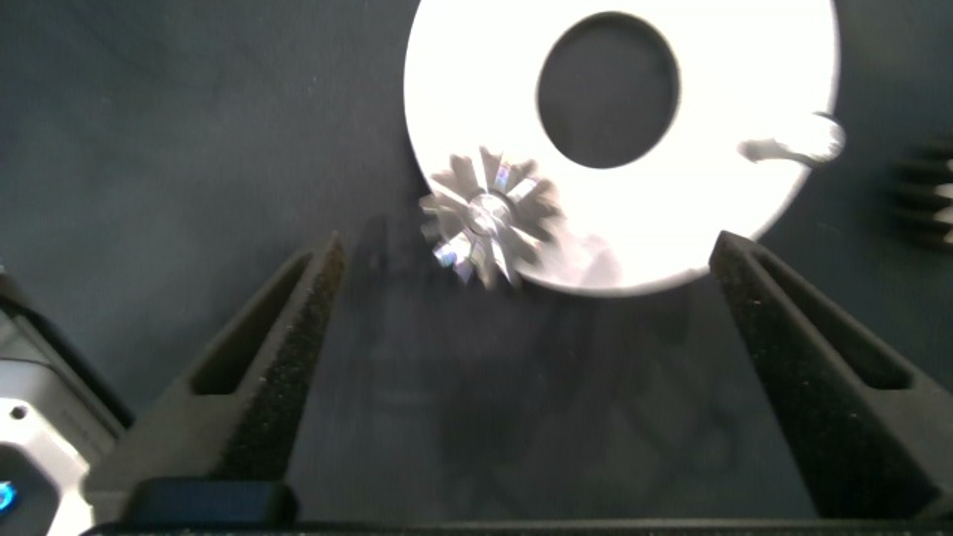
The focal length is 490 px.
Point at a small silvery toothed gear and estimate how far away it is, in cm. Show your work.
Pixel: (492, 206)
Opposite edges: (422, 200), (551, 236)
Span in pixels = sqrt((551 - 422)^2 + (236 - 200)^2) = 134 px
Real span ≈ 4.1 cm
Distance from the camera = focal length * real span / span in pixels = 490 * 4.1 / 134 = 15.0 cm
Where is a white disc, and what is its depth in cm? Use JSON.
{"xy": [649, 209], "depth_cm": 16.6}
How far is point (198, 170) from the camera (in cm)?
18.2
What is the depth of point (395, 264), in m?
0.186
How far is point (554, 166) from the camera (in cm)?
16.4
